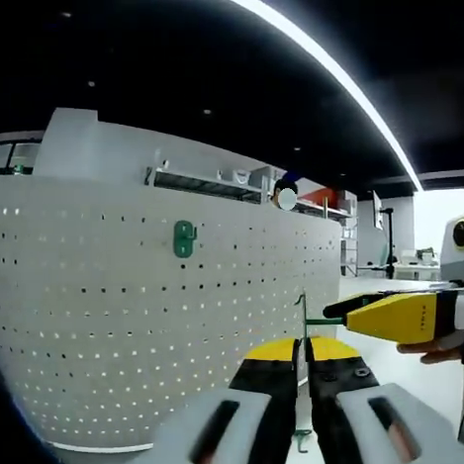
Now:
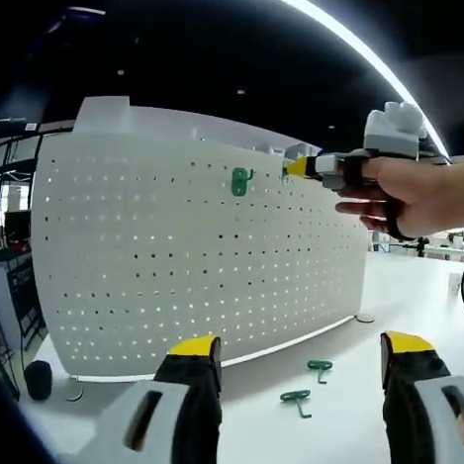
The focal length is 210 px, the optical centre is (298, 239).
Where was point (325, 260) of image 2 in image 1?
[295, 317]
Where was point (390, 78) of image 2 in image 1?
[360, 99]
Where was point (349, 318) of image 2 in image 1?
hidden
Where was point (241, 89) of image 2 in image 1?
[208, 109]
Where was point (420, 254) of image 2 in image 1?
[390, 276]
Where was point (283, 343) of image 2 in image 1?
hidden
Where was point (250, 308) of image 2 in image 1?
[213, 382]
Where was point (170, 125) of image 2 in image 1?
[136, 144]
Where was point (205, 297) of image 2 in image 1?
[159, 377]
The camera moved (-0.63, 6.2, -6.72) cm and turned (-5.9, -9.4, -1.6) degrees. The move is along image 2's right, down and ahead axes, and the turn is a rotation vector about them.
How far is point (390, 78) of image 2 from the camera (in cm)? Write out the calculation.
In image 1: (360, 99)
Lens distortion: too large to triangulate
Depth ≈ 156.5 cm
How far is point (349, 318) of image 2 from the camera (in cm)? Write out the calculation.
In image 1: hidden, so can't triangulate
Depth ≈ 54.6 cm
